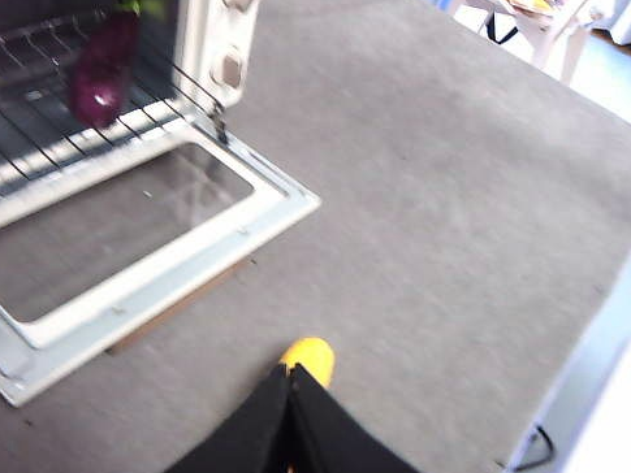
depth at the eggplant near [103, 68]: 456 mm
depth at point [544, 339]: 534 mm
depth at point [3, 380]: 335 mm
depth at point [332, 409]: 104 mm
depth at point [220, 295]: 477 mm
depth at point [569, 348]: 534 mm
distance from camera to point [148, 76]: 505 mm
